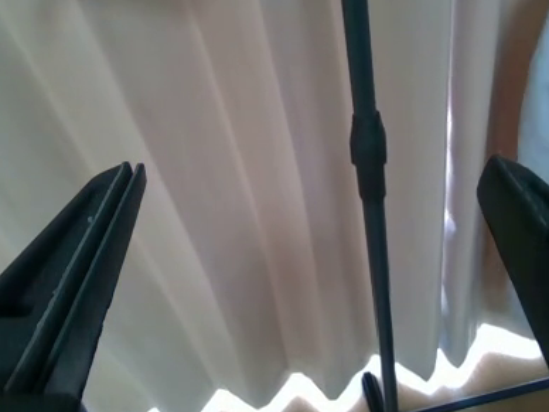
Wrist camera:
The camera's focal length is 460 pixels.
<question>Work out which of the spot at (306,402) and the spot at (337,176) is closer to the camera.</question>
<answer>spot at (337,176)</answer>
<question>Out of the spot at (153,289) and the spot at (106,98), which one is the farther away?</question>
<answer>spot at (153,289)</answer>
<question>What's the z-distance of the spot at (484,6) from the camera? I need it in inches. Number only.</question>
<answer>20</answer>
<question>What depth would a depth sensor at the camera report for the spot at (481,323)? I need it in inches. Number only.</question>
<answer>44</answer>
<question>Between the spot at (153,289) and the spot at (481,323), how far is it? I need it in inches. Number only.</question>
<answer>30</answer>
